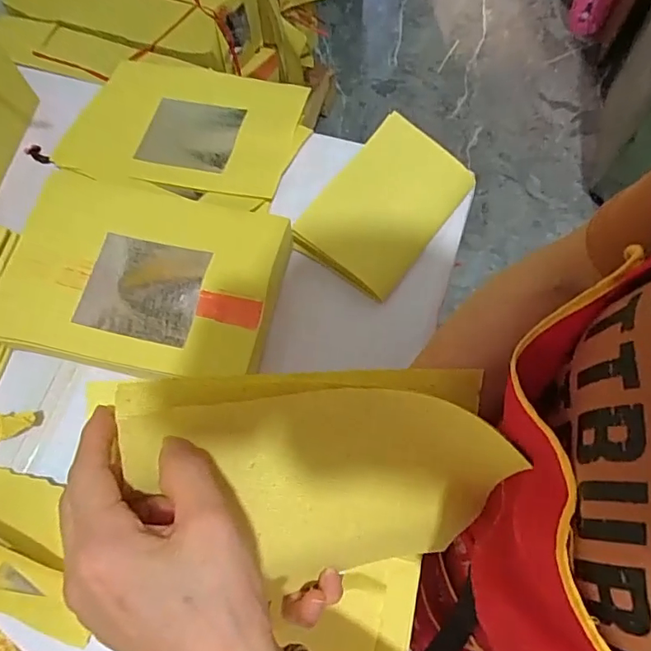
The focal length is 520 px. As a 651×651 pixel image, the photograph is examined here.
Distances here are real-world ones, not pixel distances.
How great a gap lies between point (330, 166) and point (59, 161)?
0.289m

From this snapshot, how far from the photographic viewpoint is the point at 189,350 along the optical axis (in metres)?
0.431

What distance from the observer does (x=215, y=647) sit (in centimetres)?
18.5

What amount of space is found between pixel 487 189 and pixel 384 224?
1.202m

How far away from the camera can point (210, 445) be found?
0.844 ft

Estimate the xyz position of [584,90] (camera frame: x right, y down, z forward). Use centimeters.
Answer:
(87.8, -79.7, 174.3)

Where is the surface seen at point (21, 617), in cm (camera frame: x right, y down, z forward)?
(-23.6, 22.8, 40.3)

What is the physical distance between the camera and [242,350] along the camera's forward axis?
0.429 metres

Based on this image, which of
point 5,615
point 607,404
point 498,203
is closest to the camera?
point 607,404

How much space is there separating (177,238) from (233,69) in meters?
0.809

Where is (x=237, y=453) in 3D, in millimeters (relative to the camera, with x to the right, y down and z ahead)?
(-46, 67, 268)

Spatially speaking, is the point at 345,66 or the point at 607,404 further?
the point at 345,66

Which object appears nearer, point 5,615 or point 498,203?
point 5,615

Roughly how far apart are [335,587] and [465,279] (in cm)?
124.2

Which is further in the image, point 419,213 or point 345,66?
point 345,66

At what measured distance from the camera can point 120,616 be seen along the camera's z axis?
18.7 cm

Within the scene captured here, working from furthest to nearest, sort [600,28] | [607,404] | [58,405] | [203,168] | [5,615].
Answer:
[600,28] > [203,168] > [58,405] > [5,615] > [607,404]

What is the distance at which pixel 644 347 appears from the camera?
0.625ft

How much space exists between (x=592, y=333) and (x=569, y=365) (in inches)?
0.76

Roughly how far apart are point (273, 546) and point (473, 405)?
0.148 meters

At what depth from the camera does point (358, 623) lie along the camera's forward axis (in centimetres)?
39.4

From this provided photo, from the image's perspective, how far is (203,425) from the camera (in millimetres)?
247

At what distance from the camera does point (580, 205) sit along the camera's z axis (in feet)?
5.068
